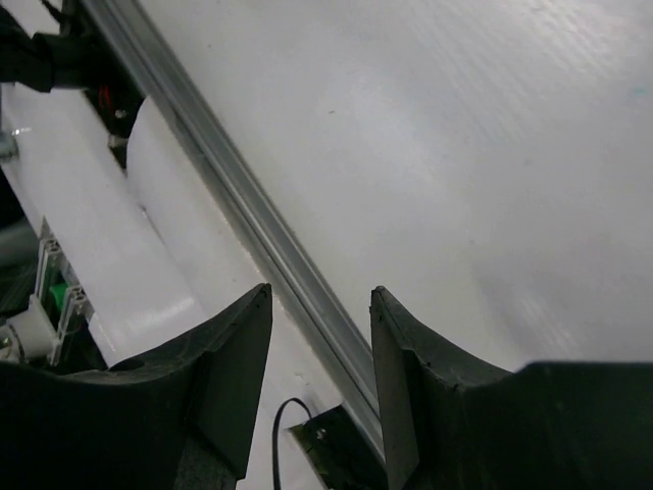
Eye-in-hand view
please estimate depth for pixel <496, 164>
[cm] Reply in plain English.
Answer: Depth: 24.6cm.
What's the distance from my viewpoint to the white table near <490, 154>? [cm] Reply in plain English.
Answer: Roughly 24.7cm.
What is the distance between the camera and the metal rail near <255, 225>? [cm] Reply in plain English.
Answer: It's about 40.9cm away.
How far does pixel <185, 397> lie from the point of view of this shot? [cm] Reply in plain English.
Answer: It's roughly 6.7cm from the lens.
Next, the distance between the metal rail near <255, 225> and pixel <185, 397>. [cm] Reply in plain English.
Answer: About 34.9cm, straight-line.
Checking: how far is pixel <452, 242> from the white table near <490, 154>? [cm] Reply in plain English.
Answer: Approximately 6.4cm.
